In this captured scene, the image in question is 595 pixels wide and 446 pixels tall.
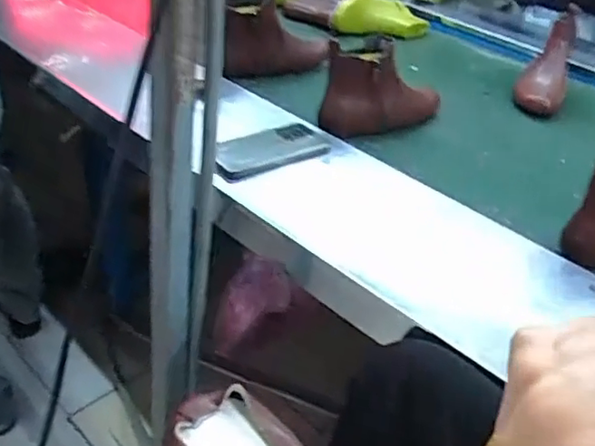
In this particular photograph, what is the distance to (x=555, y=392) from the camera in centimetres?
19.3

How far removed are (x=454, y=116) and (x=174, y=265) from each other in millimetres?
720

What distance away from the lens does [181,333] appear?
655mm

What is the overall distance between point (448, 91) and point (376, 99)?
32.4 cm

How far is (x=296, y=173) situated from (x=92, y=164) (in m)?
0.54

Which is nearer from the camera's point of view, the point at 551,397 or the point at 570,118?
the point at 551,397

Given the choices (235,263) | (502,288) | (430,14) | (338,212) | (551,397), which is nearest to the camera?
(551,397)

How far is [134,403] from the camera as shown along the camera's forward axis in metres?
1.36

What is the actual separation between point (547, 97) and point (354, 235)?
538 mm

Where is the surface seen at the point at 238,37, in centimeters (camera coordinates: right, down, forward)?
(-10.6, -33.6, 107.6)

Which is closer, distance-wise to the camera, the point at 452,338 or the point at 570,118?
the point at 452,338

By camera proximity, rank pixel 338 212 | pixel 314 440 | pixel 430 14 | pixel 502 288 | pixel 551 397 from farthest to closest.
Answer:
pixel 430 14 > pixel 314 440 > pixel 338 212 > pixel 502 288 > pixel 551 397

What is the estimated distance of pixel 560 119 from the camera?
115.7 cm

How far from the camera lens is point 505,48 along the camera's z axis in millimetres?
1429

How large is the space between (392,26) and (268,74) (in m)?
0.47

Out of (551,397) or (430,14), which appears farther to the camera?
(430,14)

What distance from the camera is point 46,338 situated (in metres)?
1.50

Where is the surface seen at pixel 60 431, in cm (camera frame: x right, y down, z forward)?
(-51.4, 45.3, 128.6)

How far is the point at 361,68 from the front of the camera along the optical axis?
881 mm

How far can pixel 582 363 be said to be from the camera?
0.661 feet

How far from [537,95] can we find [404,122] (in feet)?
0.98

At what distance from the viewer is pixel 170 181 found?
57.1 centimetres

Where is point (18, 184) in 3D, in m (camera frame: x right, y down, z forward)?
(-0.571, -0.079, 1.214)
